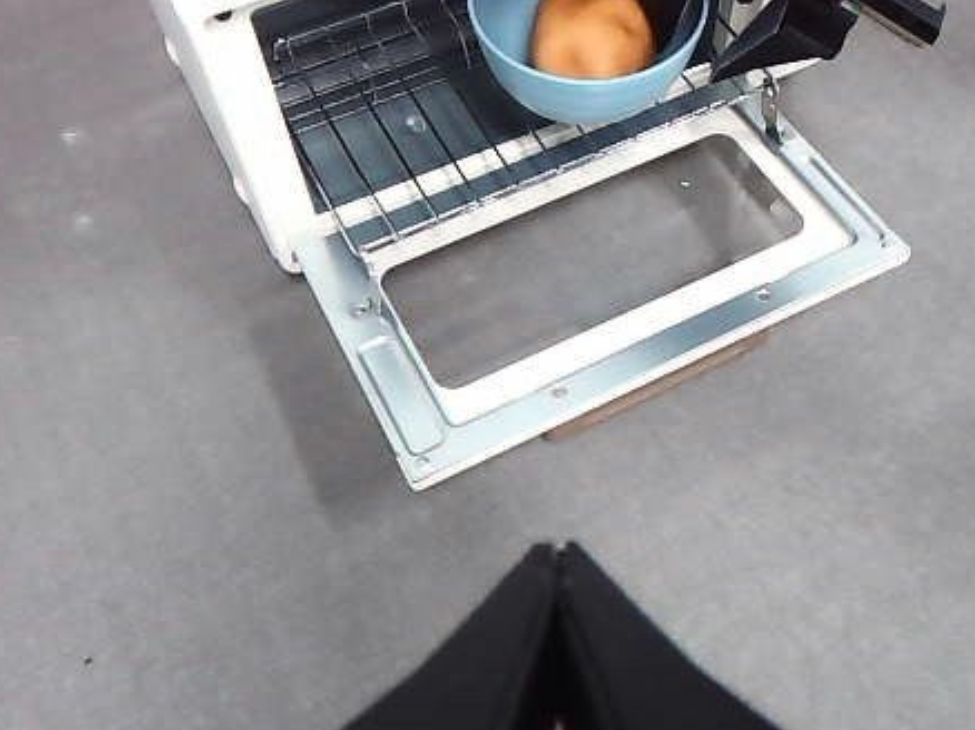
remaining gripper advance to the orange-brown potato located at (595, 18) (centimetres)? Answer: 43.1 centimetres along the approach axis.
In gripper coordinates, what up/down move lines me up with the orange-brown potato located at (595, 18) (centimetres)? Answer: The gripper should go 6.0 centimetres up.
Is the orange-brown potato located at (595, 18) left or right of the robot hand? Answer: Confirmed: right.
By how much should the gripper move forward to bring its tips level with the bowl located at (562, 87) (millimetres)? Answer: 410 millimetres from the fingertips.
